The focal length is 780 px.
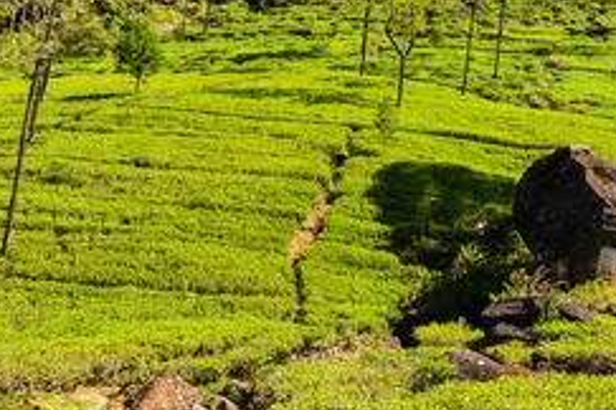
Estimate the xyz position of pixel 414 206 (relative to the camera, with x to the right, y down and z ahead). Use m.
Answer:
(4.88, 0.01, 34.99)

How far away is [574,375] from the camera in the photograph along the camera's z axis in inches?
594

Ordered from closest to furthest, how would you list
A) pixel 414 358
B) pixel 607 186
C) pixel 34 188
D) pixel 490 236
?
pixel 414 358 → pixel 607 186 → pixel 490 236 → pixel 34 188

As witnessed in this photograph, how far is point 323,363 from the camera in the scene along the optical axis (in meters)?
20.6

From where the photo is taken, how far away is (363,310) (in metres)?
27.5

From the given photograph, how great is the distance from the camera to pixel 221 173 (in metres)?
38.8

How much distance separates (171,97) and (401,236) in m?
25.9

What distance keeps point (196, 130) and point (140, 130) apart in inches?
129

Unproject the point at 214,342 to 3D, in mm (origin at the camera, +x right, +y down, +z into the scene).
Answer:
(-2710, 4040, 24006)

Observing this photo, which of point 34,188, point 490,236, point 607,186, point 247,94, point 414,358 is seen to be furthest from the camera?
point 247,94

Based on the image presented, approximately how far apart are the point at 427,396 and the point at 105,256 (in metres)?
20.0

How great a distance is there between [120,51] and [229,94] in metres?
9.01

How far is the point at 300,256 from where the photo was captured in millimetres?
31833

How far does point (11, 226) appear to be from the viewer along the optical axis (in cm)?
3260

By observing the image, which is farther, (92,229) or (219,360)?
(92,229)

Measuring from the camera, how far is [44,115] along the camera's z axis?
168 feet

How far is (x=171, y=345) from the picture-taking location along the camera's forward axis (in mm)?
23874

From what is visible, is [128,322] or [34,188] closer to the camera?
[128,322]

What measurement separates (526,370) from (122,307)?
15.9 metres

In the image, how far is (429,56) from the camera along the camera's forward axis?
230ft

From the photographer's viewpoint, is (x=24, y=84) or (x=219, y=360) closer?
(x=219, y=360)

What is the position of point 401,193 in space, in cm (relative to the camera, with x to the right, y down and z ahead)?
(446, -58, 3627)

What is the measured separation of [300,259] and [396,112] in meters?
18.6
